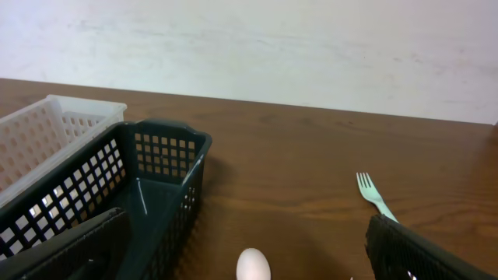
**Question:** In a per-half count of items, which half's total, right or left, does the dark basket seen at column 134, row 171 add to?
**Answer:** left

**Question:** If you stood in front of the camera looking at it, would the fork seen at column 369, row 191 be on your left?
**Answer:** yes

